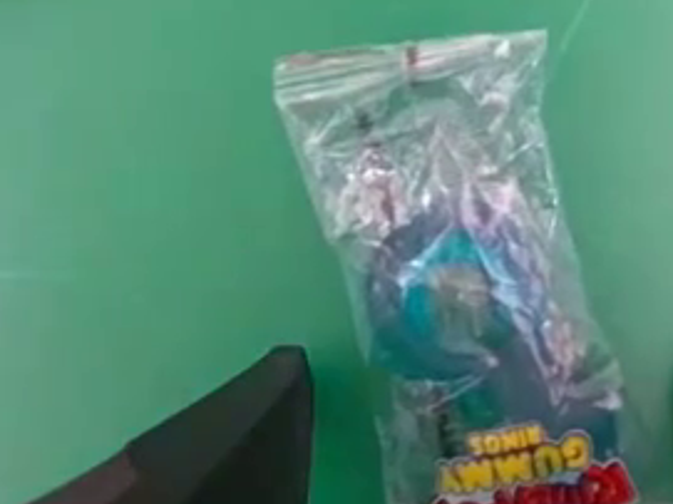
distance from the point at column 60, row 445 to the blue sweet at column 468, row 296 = 6.1 centimetres
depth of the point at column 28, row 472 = 11.8 centimetres
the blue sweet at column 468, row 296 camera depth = 10.2 centimetres
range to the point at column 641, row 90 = 10.8 centimetres
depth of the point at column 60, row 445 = 11.7 centimetres
